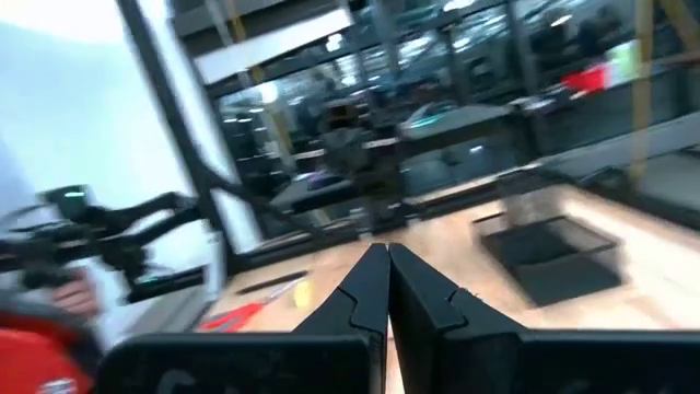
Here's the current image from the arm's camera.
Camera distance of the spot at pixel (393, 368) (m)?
0.37
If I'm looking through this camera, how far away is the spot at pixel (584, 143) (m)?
3.52
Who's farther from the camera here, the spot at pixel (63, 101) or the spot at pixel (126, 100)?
spot at pixel (126, 100)
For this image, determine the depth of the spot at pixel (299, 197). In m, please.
1.07
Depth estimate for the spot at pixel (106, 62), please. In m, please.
2.16
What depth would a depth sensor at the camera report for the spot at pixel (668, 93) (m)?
3.43
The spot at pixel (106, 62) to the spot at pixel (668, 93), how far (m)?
4.75
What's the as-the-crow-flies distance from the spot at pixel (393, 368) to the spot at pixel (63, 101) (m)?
2.26
